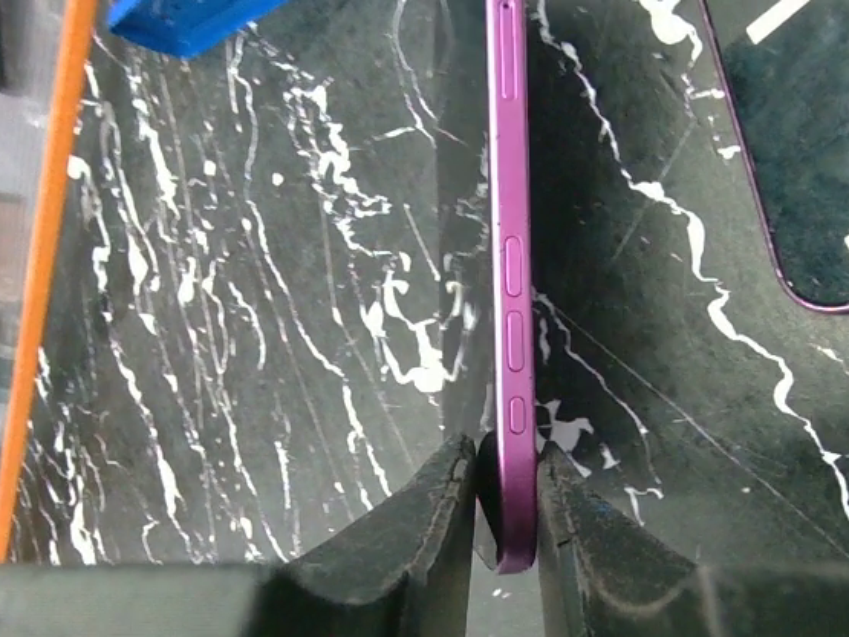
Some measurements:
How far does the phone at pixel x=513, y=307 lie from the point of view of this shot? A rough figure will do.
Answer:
Estimated at 12 cm.
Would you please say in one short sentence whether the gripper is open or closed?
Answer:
The gripper is closed around a thin pink-purple object.
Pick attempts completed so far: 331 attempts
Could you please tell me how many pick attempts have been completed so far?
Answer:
331 attempts
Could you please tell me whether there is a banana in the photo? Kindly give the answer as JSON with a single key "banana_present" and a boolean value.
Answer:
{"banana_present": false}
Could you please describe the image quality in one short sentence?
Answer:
The image is fairly well lit but a little soft, with some blur near the edges.
